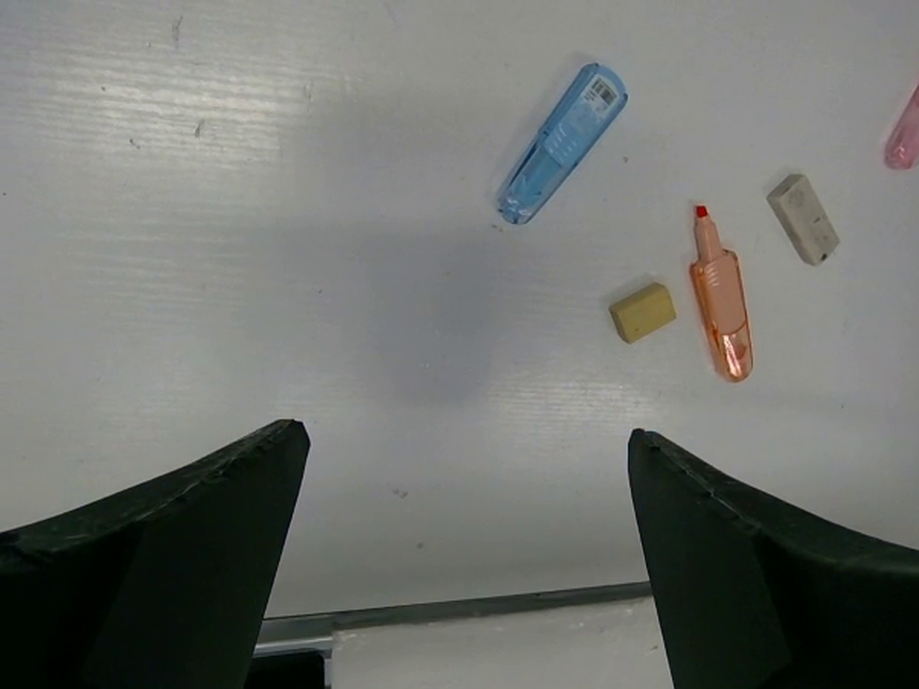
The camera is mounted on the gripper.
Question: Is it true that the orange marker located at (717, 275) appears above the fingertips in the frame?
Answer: yes

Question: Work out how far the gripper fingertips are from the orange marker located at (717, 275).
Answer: 24.5 cm

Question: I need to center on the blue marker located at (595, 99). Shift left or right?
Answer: right

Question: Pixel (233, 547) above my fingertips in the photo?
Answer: no

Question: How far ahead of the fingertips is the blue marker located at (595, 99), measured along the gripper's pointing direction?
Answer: 20.1 cm

